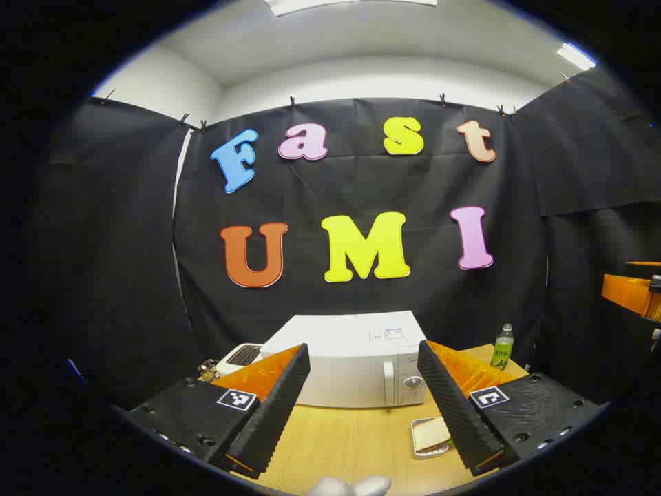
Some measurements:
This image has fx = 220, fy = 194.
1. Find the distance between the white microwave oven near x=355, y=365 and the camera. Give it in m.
0.406m
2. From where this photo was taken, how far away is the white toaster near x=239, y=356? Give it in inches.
21.4in
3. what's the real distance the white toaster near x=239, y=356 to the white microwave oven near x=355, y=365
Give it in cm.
36.2cm
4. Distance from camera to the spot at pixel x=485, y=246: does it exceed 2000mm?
Nope
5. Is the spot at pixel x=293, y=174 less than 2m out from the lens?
Yep
